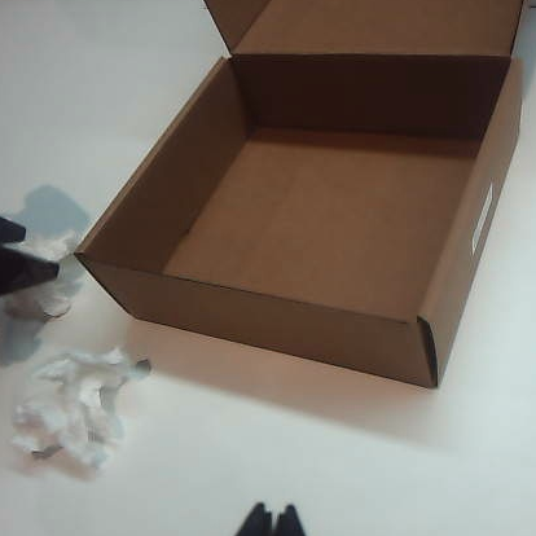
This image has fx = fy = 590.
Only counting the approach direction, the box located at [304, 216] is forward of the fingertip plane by 296 millimetres.
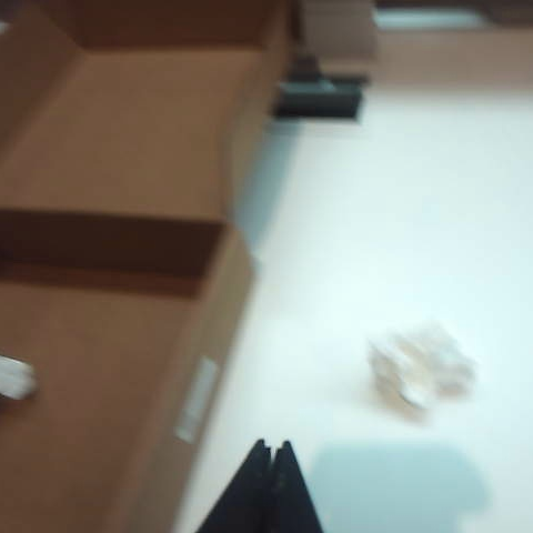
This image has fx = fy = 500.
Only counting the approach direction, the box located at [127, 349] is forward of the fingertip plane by 181 millimetres.
